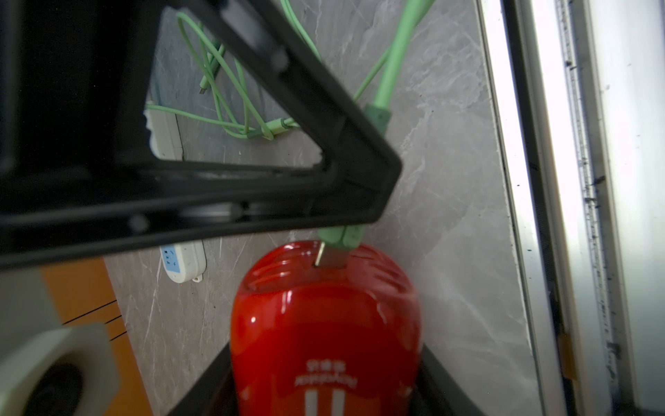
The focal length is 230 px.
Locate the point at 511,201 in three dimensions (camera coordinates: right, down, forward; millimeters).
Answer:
(105, -1, 132)

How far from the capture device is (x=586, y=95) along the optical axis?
10.9cm

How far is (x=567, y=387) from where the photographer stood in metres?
0.138

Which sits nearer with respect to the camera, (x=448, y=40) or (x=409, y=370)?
(x=409, y=370)

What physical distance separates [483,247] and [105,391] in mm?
185

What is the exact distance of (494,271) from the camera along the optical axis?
140 millimetres

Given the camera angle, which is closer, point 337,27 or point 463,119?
point 463,119

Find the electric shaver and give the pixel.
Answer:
(326,323)

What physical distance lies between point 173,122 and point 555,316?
36.6 cm

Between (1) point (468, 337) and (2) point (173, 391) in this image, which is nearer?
(1) point (468, 337)

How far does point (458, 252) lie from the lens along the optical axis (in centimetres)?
14.8

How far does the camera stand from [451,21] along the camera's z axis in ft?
0.419

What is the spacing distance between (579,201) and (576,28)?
3.00 inches

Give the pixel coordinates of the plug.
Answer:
[340,237]

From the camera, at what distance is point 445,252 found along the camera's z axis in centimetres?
15.2

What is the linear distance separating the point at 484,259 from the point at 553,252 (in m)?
0.033

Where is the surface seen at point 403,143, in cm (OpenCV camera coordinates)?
(5.1, -3.7, 15.2)

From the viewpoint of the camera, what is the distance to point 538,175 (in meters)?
0.125

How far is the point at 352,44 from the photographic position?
0.512 ft
